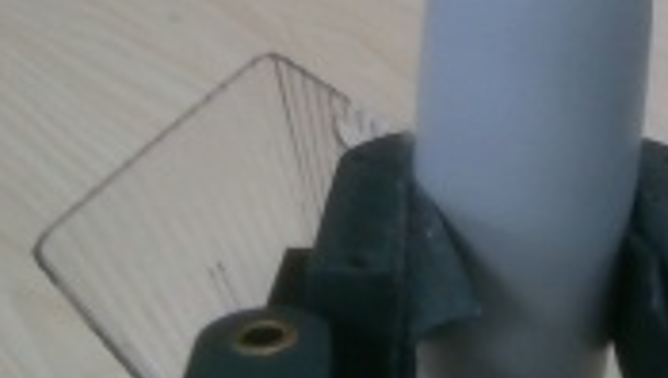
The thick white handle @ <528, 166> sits 3.2 in from the camera.
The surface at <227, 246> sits 11.3 in from the camera.
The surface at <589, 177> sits 3.3 in from the camera.
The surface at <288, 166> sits 11.2 in from the camera.
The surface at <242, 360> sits 2.7 in from the camera.
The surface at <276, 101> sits 10.5 in from the camera.
